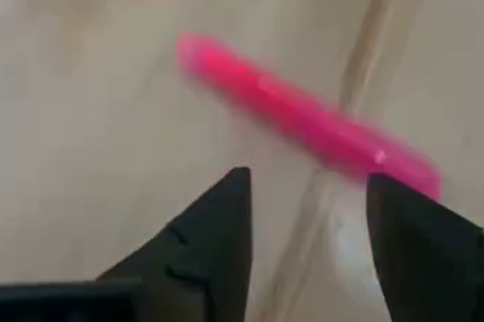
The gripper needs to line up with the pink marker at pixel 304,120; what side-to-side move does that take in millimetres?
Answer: Should be 1 millimeter to the left.
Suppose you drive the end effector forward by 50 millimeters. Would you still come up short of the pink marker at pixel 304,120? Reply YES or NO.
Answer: NO
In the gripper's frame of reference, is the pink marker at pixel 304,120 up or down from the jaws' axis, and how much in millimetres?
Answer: The pink marker at pixel 304,120 is 5 millimeters up.
